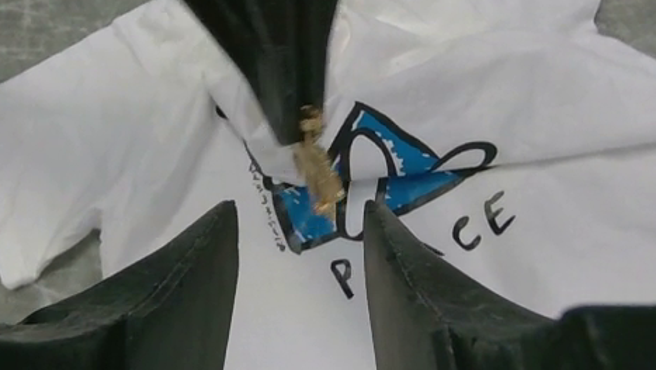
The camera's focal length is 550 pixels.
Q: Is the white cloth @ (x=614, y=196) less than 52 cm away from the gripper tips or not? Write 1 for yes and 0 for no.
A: 1
